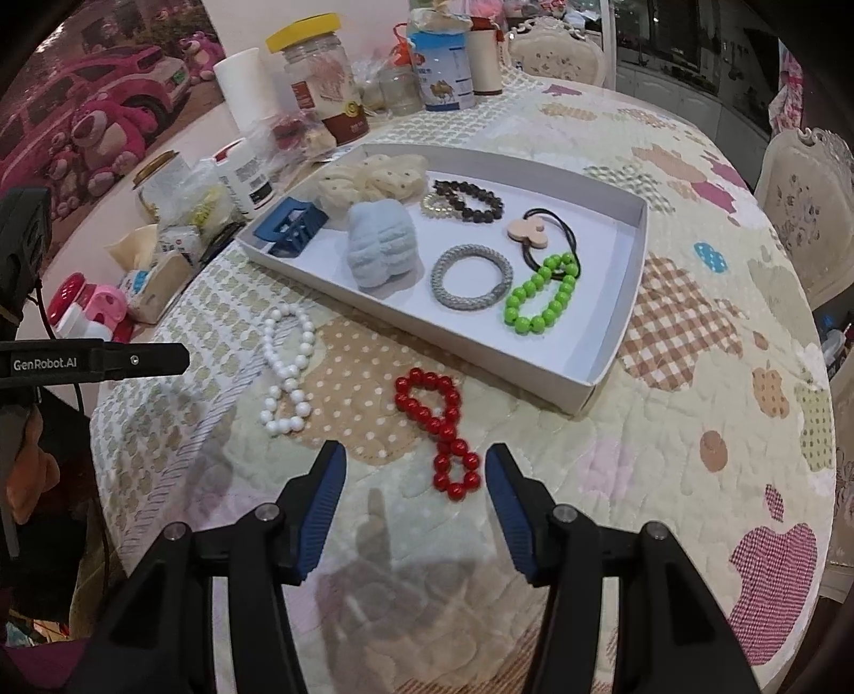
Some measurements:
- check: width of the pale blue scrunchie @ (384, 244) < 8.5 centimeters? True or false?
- true
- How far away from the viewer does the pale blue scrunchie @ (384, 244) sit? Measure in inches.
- 8.1 inches
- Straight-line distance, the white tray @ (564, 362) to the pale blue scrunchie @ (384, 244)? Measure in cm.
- 13.6 centimeters
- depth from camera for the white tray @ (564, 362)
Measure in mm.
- 178 millimeters
